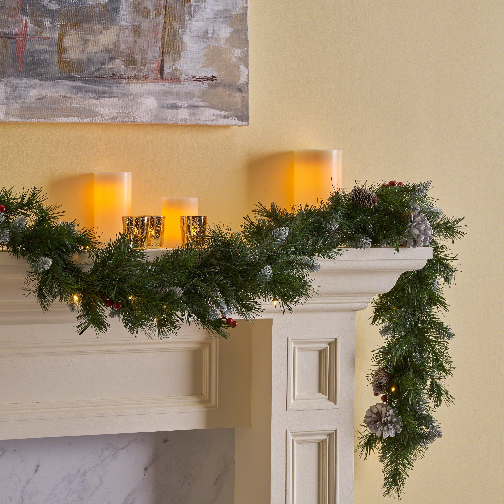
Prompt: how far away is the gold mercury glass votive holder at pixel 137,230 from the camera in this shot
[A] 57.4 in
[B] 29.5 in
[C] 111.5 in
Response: A

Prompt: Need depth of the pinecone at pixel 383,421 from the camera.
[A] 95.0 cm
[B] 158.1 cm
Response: B

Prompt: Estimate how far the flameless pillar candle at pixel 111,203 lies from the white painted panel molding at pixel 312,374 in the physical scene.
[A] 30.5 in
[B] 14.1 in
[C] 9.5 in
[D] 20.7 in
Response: D

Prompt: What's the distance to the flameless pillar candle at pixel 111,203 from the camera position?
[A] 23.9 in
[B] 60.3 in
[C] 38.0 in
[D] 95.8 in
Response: B

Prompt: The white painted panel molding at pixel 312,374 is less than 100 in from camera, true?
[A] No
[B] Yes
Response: B

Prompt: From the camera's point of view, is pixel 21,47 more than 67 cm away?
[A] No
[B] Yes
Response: B

